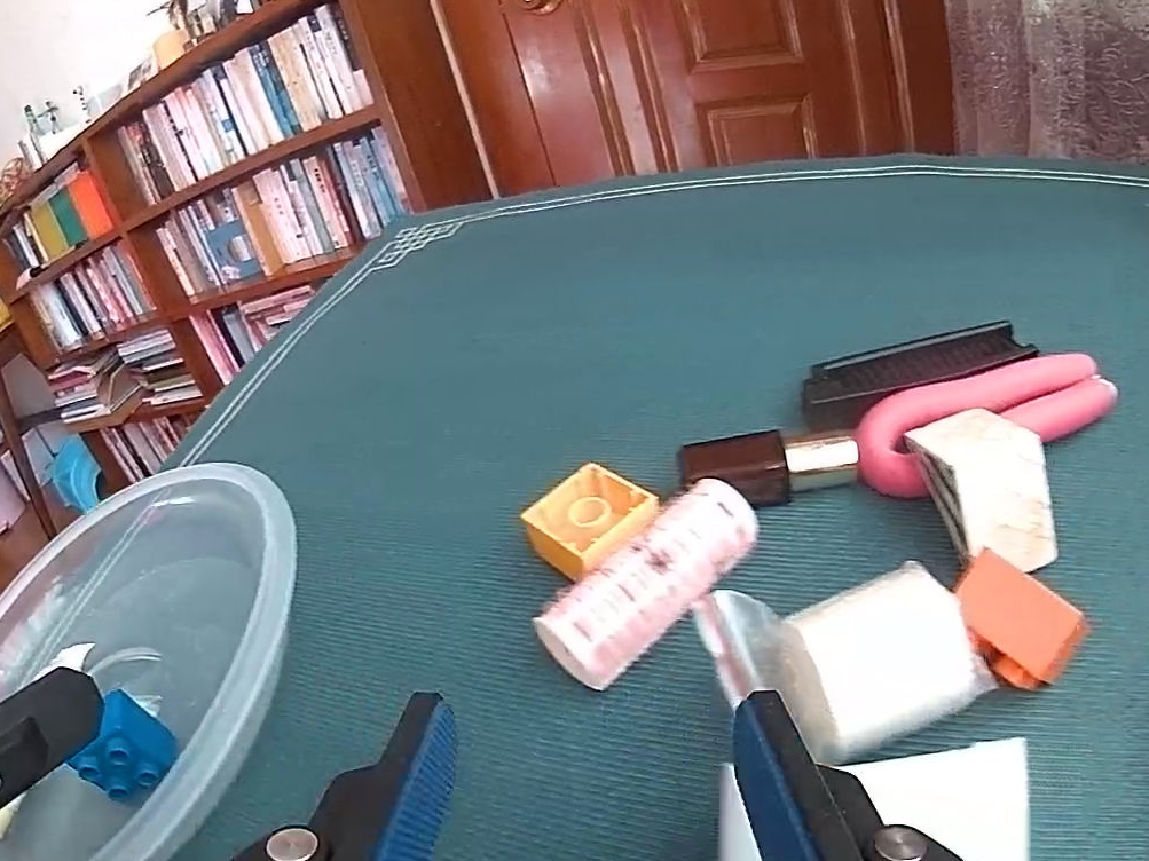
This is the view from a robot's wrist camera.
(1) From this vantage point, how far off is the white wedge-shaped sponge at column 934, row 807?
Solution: 112 millimeters
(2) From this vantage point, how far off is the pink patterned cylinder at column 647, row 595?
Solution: 194 millimeters
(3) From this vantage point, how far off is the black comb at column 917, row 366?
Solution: 242 millimeters
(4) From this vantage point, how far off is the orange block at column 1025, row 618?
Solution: 143 millimeters
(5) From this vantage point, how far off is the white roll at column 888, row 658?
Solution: 144 millimeters
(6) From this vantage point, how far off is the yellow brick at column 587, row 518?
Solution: 229 millimeters
